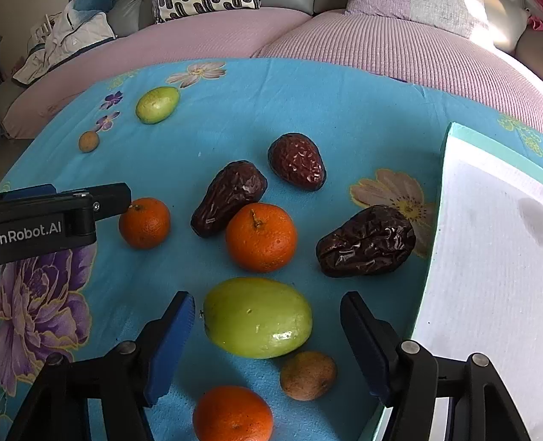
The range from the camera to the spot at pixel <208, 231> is 155mm.
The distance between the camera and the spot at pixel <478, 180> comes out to 161mm.
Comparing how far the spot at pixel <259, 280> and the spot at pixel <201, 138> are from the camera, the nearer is the spot at pixel <259, 280>.
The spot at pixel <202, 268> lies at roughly 150mm from the camera.
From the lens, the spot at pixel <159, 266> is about 153mm away.
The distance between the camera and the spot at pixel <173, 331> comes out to 83mm.
